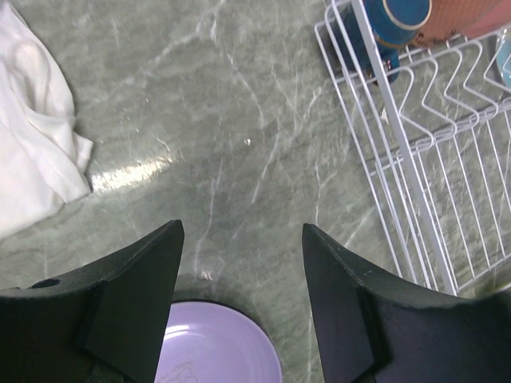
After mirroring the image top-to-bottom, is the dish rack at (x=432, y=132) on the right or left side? right
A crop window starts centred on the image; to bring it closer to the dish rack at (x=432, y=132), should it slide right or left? right
